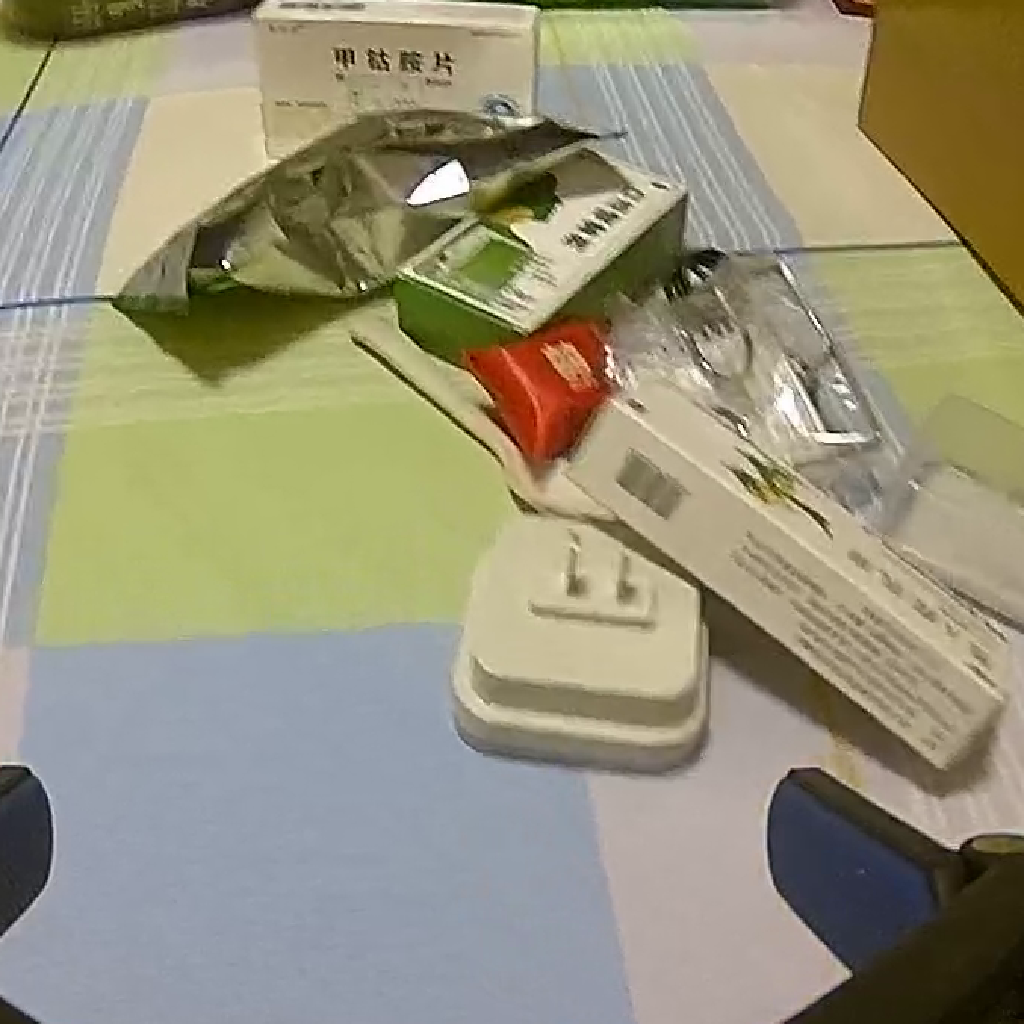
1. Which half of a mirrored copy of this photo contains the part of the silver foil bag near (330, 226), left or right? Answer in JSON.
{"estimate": "right"}
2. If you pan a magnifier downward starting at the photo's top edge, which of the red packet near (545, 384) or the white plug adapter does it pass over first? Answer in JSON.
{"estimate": "the red packet"}
